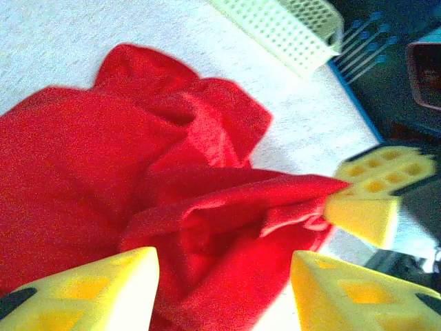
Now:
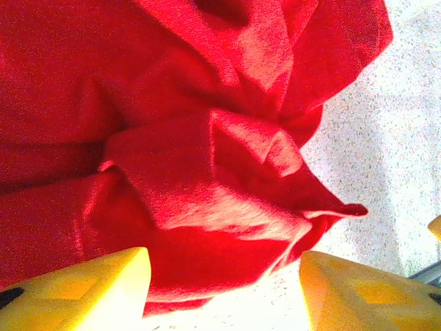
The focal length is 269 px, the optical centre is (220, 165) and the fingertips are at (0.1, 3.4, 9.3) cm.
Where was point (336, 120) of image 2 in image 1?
[265, 166]
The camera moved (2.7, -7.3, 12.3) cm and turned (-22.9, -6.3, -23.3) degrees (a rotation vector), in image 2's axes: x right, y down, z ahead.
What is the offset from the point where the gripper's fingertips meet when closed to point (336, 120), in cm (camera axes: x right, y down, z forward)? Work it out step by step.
In image 1: (265, 166)
Lens distortion: small
Without the rotation = (265, 166) rotated by (22.9, 6.3, 23.3) degrees = (318, 81)
Shift in y = 81 - 120 = -39 px
Pixels from centre = 81 - 165 = -84 px
Depth = (focal length * move down - pixels from centre * move ahead) / shift = (269 * (-7.3) - (-84) * 12.3) / (-39) = (-1963.7 - (-1033.2)) / (-39) = -930.5 / (-39) = 23.9 cm
Right of the camera = (x - centre x) * depth / focal length = (336 - 220) * 23.9 / 269 = 10.3 cm
Down from the camera = (y - centre y) * depth / focal length = (120 - 165) * 23.9 / 269 = -4.0 cm
From the fingertips = (right, down, depth) - fingertips = (10.3, -4.0, 23.9) - (0.1, 3.4, 9.3) = (10.2, -7.4, 14.6) cm
Between the fingers? no
